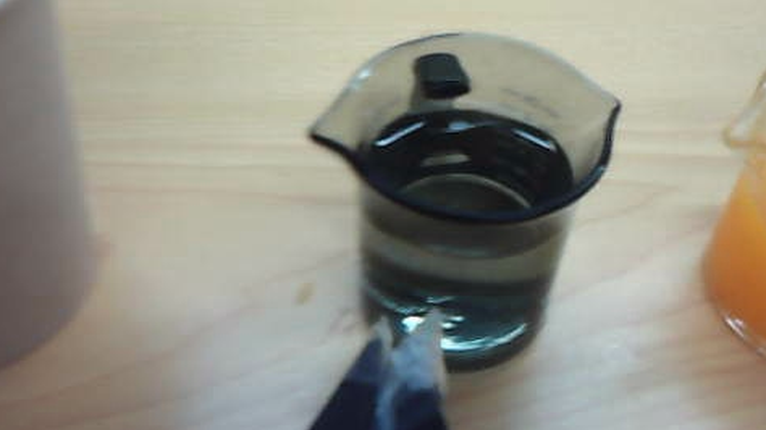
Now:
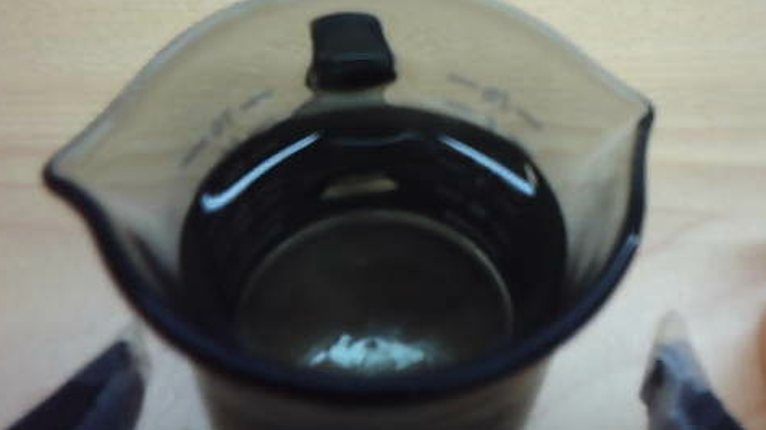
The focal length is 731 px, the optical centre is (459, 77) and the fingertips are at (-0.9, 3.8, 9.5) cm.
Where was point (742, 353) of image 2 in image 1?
[689, 271]
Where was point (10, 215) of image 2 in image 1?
[209, 185]
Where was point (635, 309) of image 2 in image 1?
[620, 245]
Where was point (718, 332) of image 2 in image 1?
[674, 258]
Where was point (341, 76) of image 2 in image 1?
[440, 90]
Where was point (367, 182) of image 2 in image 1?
[450, 156]
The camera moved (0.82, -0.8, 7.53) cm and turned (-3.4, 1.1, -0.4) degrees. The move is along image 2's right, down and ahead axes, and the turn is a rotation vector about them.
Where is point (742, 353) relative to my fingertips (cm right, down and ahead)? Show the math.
In image 1: (689, 271)
Lens distortion: small
With the camera's turn undone = (689, 271) rotated by (3.4, -1.1, 0.4) degrees = (669, 226)
Parallax in y = 226 − 353 = -127 px
Pixels from centre = 226 − 77 = 149 px
Depth = (focal length × move down − pixels from centre × move ahead) ÷ parallax = (731 × (-0.8) − 149 × 7.53) ÷ (-127) = (-584.8 − 1121.97) ÷ (-127) = -1706.77 ÷ (-127) = 13.4 cm
Right of the camera = (x − centre x) × depth ÷ focal length = (742 − 459) × 13.4 ÷ 731 = 5.2 cm
Down from the camera = (y − centre y) × depth ÷ focal length = (353 − 77) × 13.4 ÷ 731 = 5.1 cm
Offset = (right, down, depth) − fingertips = (5.2, 5.1, 13.4) − (-0.9, 3.8, 9.5) = (6.1, 1.3, 3.9) cm
Between the fingers? no
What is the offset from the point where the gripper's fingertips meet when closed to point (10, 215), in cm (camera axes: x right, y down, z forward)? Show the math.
In image 1: (209, 185)
Lens distortion: small
With the camera's turn undone = (209, 185) rotated by (3.4, -1.1, 0.4) degrees = (194, 140)
Parallax in x = 194 − 10 = 184 px
Pixels from centre = 194 − 459 = -265 px
Depth = (focal length × move right − pixels from centre × move ahead) ÷ parallax = (731 × 0.82 − (-265) × 7.53) ÷ 184 = (599.42 − (-1995.45)) ÷ 184 = 2594.87 ÷ 184 = 14.1 cm
Right of the camera = (x − centre x) × depth ÷ focal length = (10 − 459) × 14.1 ÷ 731 = -8.7 cm
Down from the camera = (y − centre y) × depth ÷ focal length = (215 − 77) × 14.1 ÷ 731 = 2.7 cm
Offset = (right, down, depth) − fingertips = (-8.7, 2.7, 14.1) − (-0.9, 3.8, 9.5) = (-7.8, -1.1, 4.6) cm
Between the fingers? no
